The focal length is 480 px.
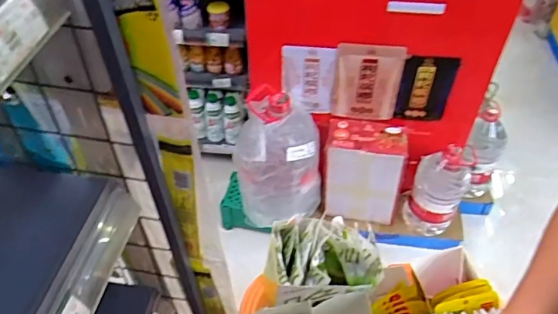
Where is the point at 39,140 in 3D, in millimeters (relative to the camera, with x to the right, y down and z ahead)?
(-244, -17, 487)

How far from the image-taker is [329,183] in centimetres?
147.8

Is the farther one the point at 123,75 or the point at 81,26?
the point at 123,75

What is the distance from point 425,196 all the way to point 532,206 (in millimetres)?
612

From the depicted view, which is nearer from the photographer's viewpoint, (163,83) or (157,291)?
(163,83)

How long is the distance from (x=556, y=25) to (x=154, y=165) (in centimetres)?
234.9

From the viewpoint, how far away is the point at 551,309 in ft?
1.168

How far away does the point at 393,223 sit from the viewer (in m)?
1.596

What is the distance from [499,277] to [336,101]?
0.835 metres

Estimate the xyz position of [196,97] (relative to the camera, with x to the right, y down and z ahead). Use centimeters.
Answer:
(-29.8, -21.4, 172.4)

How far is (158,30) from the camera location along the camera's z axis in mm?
377

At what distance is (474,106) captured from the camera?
141.5 centimetres

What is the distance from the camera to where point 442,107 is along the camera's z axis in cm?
141.4

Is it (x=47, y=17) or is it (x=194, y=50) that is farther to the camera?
(x=194, y=50)

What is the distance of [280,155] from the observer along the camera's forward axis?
1337mm

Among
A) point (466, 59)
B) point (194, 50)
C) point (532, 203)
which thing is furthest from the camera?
point (532, 203)

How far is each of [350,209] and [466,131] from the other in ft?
1.436

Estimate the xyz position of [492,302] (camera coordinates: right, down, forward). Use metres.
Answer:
(0.281, 0.191, 0.627)

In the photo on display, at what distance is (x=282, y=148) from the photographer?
52.52 inches

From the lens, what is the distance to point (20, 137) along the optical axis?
0.487 metres

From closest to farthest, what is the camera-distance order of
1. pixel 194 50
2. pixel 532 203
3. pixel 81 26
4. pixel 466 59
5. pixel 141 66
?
pixel 81 26, pixel 141 66, pixel 466 59, pixel 194 50, pixel 532 203

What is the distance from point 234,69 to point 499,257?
1129 millimetres

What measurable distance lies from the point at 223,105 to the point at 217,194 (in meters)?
0.346
